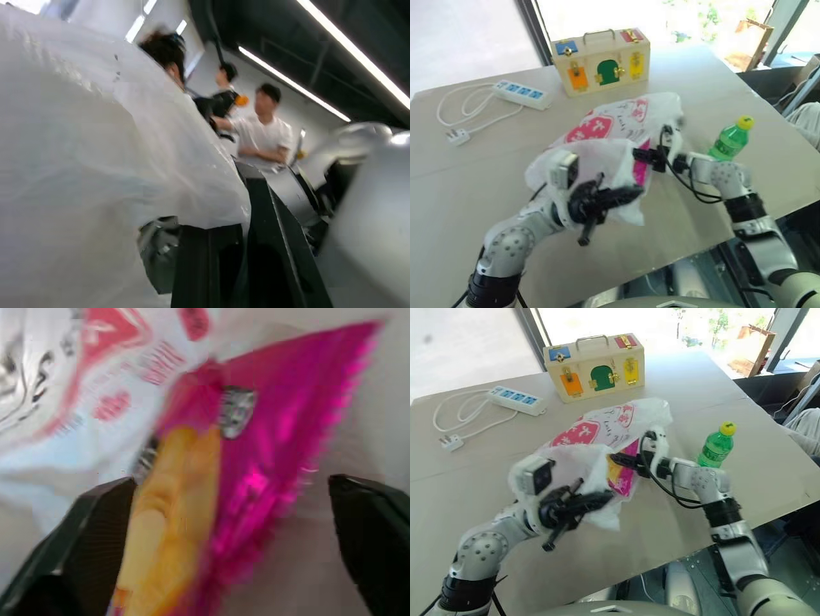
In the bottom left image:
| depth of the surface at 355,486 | 8 cm |
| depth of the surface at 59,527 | 6 cm |
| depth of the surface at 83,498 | 7 cm |
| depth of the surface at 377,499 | 7 cm |
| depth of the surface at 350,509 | 8 cm |
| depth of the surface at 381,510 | 7 cm |
